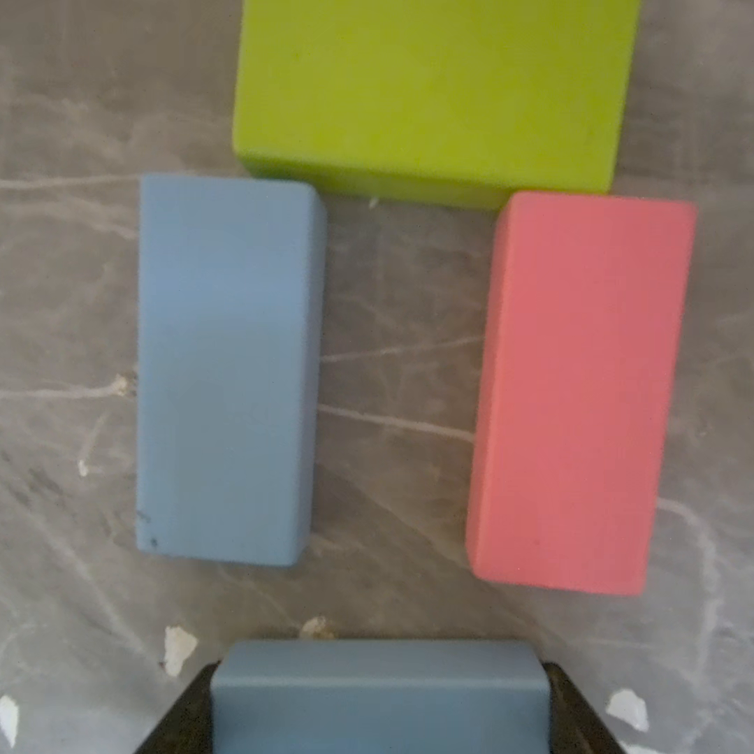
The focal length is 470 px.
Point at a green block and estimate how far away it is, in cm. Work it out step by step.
Position in the image: (435, 96)
Opposite edges: (235, 105), (625, 105)
Apparent span = 625 - 235 = 390 px
Real span ≈ 5.9 cm
Distance from the camera = focal length * real span / apparent span = 470 * 5.9 / 390 = 7.1 cm
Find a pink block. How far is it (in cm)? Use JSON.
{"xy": [583, 393], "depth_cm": 7.5}
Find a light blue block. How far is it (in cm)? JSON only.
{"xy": [377, 739], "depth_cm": 7.8}
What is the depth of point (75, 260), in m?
0.09
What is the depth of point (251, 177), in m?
0.08
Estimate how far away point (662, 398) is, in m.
0.07
